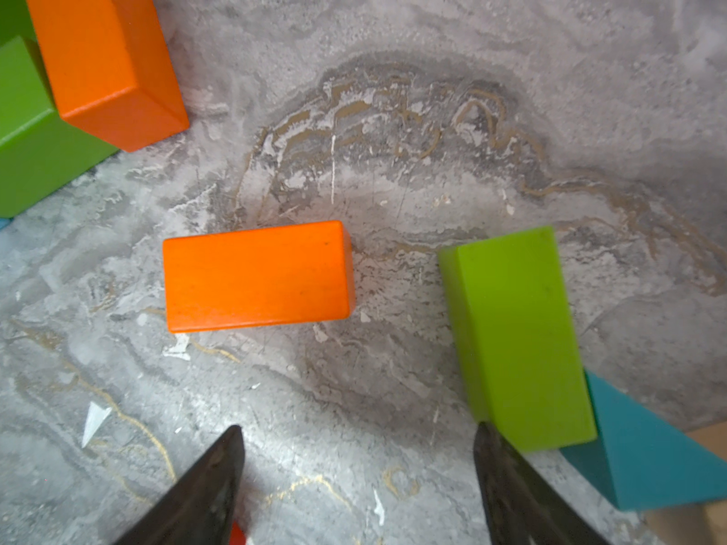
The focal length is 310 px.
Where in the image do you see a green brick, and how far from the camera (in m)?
(516, 334), 0.091 m

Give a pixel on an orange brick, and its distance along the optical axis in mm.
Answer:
[257,275], 99 mm

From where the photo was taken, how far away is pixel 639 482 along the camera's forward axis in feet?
0.293

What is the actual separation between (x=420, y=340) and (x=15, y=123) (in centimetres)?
16.0

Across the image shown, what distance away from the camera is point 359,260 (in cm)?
12.4

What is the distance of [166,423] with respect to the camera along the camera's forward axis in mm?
129

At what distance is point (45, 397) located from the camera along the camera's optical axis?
132mm

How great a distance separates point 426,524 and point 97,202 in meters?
0.186

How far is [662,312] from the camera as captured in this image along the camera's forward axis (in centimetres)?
11.8

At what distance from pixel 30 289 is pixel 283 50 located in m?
0.147

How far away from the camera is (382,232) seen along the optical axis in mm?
124

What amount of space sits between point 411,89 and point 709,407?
16.2 cm

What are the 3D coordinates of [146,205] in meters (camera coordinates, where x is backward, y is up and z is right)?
(-0.130, 0.027, -0.093)

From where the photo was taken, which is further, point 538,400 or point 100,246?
point 100,246

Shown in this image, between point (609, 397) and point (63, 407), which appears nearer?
point (609, 397)

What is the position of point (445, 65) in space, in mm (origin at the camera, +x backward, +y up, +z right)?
(-123, 79, 33)

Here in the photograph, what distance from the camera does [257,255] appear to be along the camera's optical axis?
9.9 centimetres

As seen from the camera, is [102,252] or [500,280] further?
[102,252]

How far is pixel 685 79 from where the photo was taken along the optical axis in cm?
11.7
